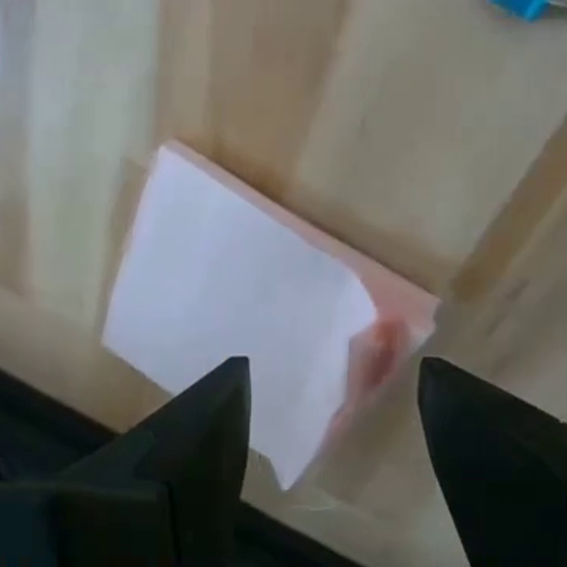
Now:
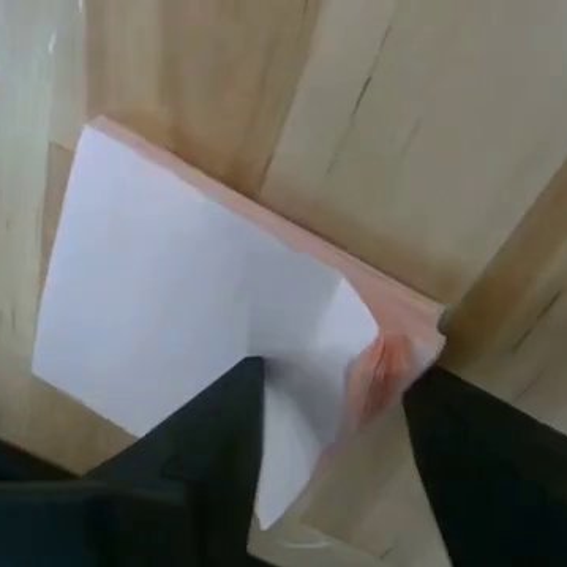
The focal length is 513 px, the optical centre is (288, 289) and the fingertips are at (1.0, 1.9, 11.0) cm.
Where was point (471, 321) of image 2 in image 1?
[455, 304]
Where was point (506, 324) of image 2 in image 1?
[482, 308]
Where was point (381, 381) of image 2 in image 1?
[380, 356]
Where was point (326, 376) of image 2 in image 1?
[336, 347]
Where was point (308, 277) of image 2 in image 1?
[326, 271]
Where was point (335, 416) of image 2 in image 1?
[342, 383]
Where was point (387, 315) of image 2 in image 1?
[388, 302]
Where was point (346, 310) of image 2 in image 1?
[354, 298]
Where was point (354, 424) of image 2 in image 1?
[358, 390]
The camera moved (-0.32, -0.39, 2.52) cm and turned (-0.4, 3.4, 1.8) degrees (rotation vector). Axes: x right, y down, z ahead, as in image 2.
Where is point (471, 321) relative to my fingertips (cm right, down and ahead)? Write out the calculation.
Same point in image 1: (455, 304)
Lens distortion: small
Corrected for the turn = (455, 304) rotated by (0.4, -3.4, -1.8) degrees = (422, 295)
Shift in x = 422 − 471 = -49 px
Pixels from centre = 422 − 288 = 134 px
Depth = (focal length × move right − pixels from centre × move ahead) / shift = (513 × (-0.32) − 134 × 2.52) / (-49) = (-164.16 − 337.68) / (-49) = -501.84 / (-49) = 10.2 cm
Right of the camera = (x − centre x) × depth / focal length = (471 − 288) × 10.2 / 513 = 3.6 cm
Down from the camera = (y − centre y) × depth / focal length = (321 − 289) × 10.2 / 513 = 0.6 cm
From the fingertips = (right, down, depth) − fingertips = (3.6, 0.6, 10.2) − (1.0, 1.9, 11.0) = (2.6, -1.3, -0.8) cm
Is that point where the fingertips would close? maybe
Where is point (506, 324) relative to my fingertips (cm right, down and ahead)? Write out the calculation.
Same point in image 1: (482, 308)
Lens distortion: small
Corrected for the turn = (482, 308) rotated by (0.4, -3.4, -1.8) degrees = (448, 299)
Shift in x = 448 − 506 = -58 px
Pixels from centre = 448 − 288 = 160 px
Depth = (focal length × move right − pixels from centre × move ahead) / shift = (513 × (-0.32) − 160 × 2.52) / (-58) = (-164.16 − 403.2) / (-58) = -567.36 / (-58) = 9.8 cm
Right of the camera = (x − centre x) × depth / focal length = (506 − 288) × 9.8 / 513 = 4.2 cm
Down from the camera = (y − centre y) × depth / focal length = (324 − 289) × 9.8 / 513 = 0.7 cm
From the fingertips = (right, down, depth) − fingertips = (4.2, 0.7, 9.8) − (1.0, 1.9, 11.0) = (3.2, -1.2, -1.2) cm
Is that point where the fingertips would close? maybe
